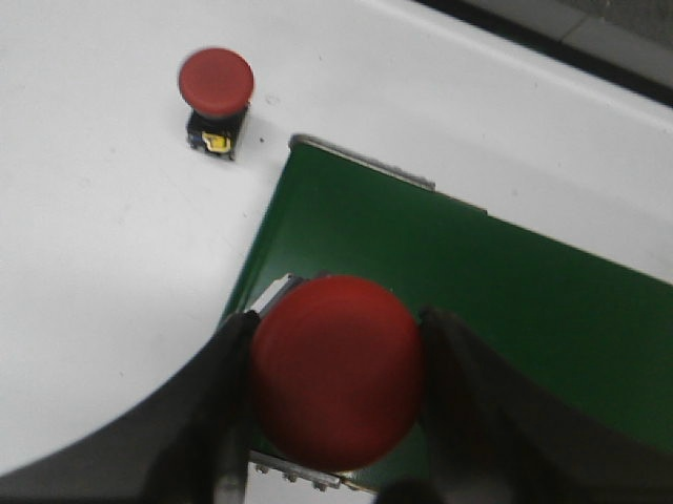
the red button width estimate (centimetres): 3.6
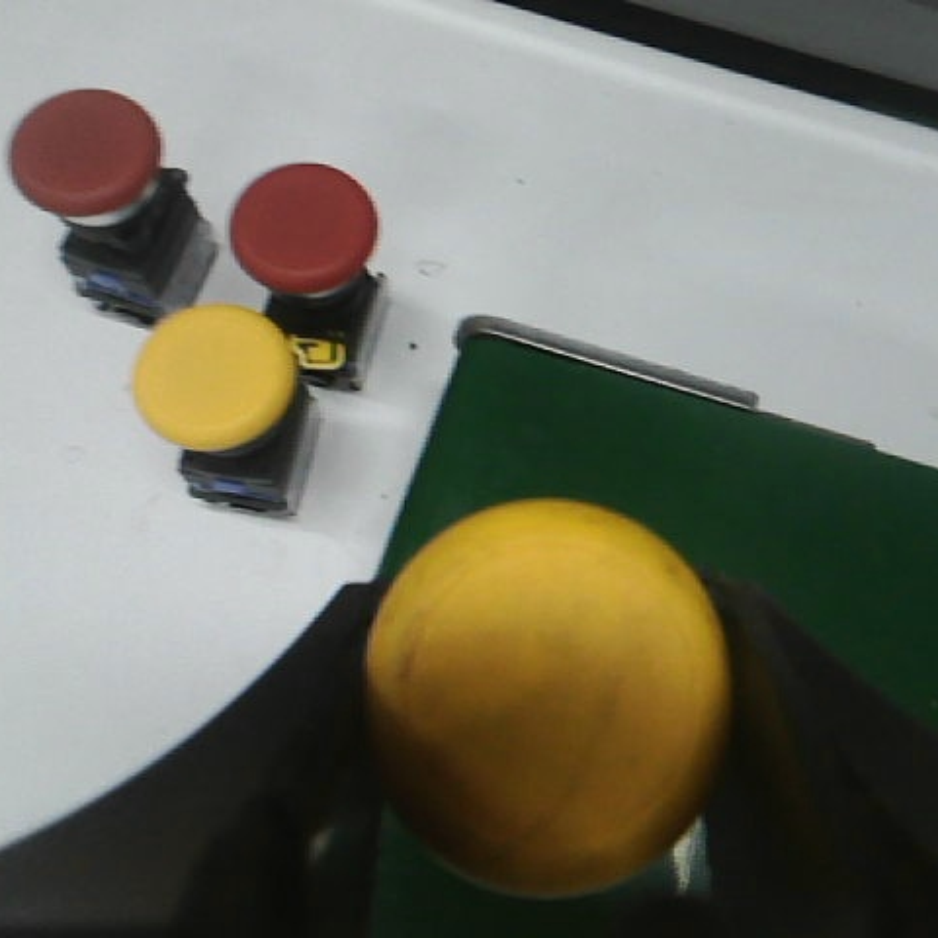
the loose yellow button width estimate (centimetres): 3.7
